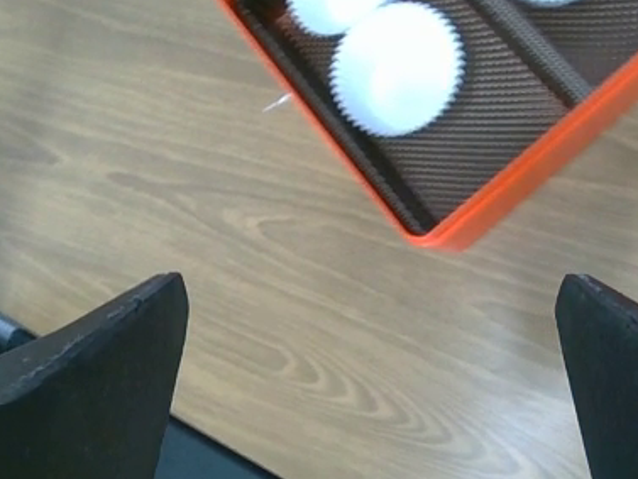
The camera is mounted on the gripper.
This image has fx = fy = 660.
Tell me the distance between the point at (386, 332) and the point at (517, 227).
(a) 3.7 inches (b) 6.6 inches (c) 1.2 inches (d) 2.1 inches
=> (a)
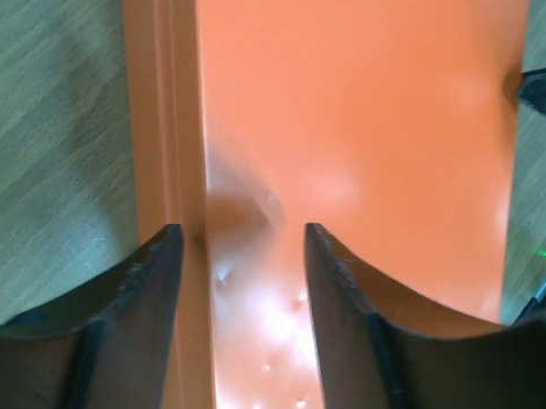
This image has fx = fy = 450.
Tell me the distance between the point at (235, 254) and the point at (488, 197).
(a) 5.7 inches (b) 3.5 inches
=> (a)
